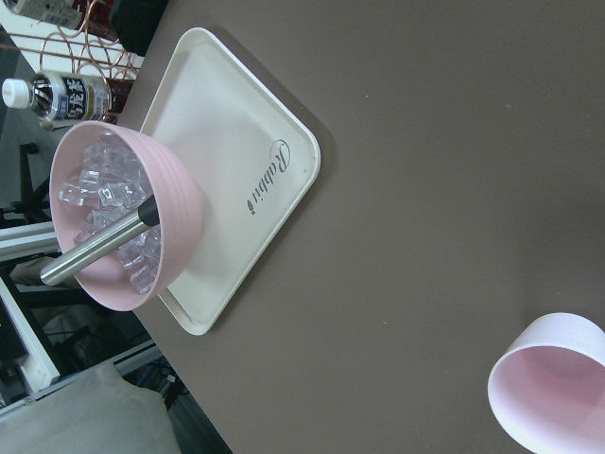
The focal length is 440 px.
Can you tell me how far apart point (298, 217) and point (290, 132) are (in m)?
0.082

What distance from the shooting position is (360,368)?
42.7 centimetres

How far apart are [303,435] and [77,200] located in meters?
0.366

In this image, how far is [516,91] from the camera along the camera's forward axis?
0.311 m

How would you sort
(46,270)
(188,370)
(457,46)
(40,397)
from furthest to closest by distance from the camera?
(40,397)
(188,370)
(46,270)
(457,46)

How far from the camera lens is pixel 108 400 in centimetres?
106.6

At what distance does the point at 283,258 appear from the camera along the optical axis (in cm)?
45.5

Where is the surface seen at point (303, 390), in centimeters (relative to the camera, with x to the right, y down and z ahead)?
(0.1, 17.3, 47.4)

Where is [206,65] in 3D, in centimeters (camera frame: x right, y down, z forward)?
(-10.0, -17.0, 45.6)

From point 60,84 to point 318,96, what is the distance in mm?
312

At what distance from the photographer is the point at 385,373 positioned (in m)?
0.414

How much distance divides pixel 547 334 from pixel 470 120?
6.33 inches

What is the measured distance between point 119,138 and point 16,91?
0.446 ft

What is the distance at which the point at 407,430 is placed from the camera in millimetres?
412

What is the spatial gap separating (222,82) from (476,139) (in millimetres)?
257

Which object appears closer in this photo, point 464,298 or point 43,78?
point 464,298

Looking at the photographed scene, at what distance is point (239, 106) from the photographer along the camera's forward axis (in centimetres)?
44.4

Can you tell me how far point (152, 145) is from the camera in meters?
0.429

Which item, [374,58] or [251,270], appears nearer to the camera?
[374,58]

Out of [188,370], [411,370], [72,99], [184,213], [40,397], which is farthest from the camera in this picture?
[40,397]

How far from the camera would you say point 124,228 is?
43.7 cm

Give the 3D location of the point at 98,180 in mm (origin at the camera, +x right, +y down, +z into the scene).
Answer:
(-223, -54, 481)

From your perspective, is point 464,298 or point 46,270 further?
point 46,270
